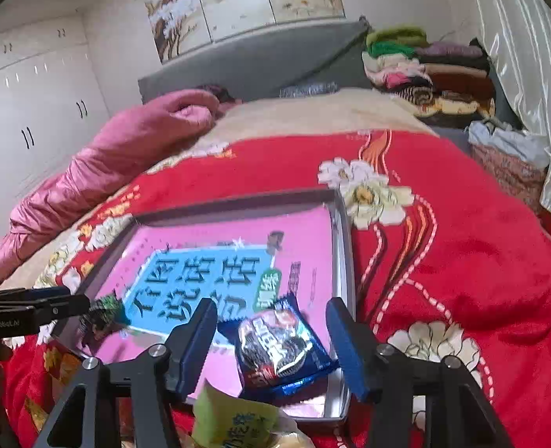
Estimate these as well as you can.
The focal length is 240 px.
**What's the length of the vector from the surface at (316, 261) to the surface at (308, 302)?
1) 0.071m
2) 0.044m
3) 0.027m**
2

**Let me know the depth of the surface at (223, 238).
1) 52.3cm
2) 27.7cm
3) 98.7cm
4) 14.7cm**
2

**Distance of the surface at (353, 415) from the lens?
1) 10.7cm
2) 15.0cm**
1

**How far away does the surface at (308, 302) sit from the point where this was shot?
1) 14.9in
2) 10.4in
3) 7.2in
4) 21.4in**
3

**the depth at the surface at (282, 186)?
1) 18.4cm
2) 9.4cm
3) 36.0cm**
3

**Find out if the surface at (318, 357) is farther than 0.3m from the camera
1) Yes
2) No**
2

